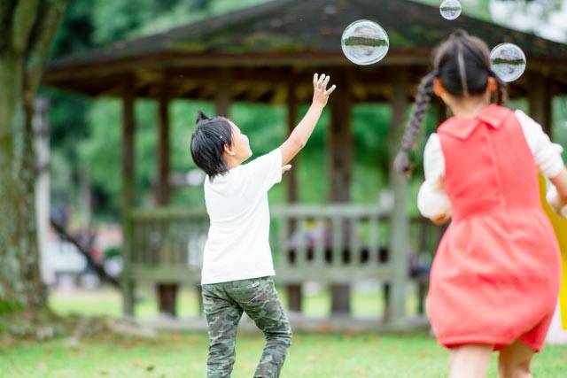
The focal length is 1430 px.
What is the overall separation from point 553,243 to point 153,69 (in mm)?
14328

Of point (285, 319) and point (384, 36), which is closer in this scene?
point (285, 319)

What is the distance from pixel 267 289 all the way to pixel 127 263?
12.3m

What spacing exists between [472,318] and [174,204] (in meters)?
39.4

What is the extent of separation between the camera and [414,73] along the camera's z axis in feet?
62.3

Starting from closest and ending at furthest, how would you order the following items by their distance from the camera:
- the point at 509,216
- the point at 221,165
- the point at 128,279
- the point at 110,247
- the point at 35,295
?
1. the point at 509,216
2. the point at 221,165
3. the point at 35,295
4. the point at 128,279
5. the point at 110,247

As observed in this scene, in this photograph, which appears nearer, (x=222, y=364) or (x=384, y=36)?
(x=222, y=364)

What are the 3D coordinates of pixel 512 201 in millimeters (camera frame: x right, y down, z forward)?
(855, 46, 5337)

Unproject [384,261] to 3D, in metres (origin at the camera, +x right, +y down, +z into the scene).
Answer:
(1.35, 0.96, 18.97)

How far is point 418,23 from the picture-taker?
60.3 ft

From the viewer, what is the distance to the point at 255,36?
17647mm

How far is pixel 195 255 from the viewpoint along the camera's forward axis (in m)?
19.4

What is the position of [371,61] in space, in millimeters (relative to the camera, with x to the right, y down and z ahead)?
(567, -821, 9205)

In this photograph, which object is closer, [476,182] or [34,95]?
[476,182]

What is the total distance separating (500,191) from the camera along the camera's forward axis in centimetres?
532

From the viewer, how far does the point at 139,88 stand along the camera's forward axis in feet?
75.4

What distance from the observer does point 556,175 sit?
5.47 metres

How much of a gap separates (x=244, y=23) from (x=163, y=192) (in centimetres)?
342

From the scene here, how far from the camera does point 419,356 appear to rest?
13.1m

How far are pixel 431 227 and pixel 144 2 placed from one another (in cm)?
2115

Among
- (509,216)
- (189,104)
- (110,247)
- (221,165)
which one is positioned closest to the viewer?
(509,216)

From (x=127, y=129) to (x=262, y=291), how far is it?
1312cm

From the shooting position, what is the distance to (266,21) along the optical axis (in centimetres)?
1851
